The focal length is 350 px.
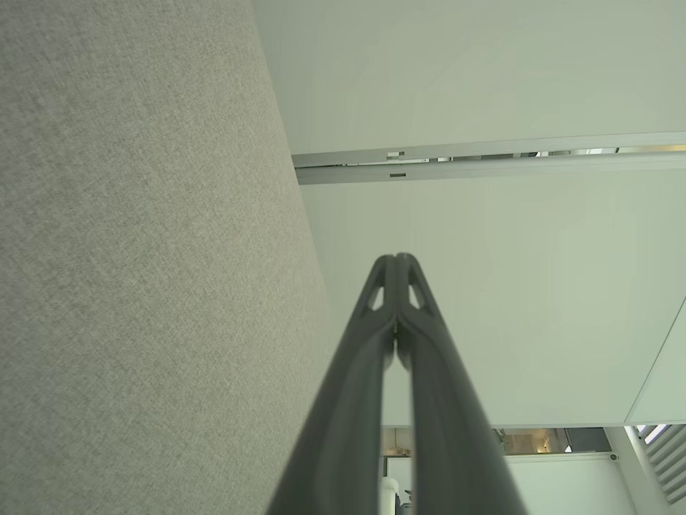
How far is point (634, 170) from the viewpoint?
647 millimetres

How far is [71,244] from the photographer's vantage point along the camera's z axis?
15.9 cm

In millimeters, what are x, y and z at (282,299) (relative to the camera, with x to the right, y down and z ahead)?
(-62, 43, 374)

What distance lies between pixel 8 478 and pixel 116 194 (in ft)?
0.408

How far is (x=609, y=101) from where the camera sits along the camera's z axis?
0.583 m

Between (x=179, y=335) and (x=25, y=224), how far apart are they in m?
0.104

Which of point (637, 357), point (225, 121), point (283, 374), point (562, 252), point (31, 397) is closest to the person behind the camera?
point (31, 397)

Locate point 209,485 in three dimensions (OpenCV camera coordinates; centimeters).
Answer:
(-9.3, 16.0, 25.4)

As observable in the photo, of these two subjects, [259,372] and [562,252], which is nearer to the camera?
[259,372]

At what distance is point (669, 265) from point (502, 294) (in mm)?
406

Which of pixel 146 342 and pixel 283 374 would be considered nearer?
pixel 146 342

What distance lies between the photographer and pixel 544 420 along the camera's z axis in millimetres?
1186

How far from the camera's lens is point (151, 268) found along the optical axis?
20.3 cm

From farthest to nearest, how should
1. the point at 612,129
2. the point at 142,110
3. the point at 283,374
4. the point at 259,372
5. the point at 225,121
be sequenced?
the point at 612,129
the point at 283,374
the point at 259,372
the point at 225,121
the point at 142,110

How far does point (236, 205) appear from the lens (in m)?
0.289

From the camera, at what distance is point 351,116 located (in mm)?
687

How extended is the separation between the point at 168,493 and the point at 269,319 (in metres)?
0.156

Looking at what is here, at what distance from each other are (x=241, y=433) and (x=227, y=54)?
0.305 m

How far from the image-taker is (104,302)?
0.175 metres

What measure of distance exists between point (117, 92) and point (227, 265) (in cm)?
13.3

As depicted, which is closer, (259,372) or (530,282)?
(259,372)

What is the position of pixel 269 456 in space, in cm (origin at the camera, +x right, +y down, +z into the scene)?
(-6.9, 18.9, 34.0)

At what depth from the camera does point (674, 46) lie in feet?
1.661
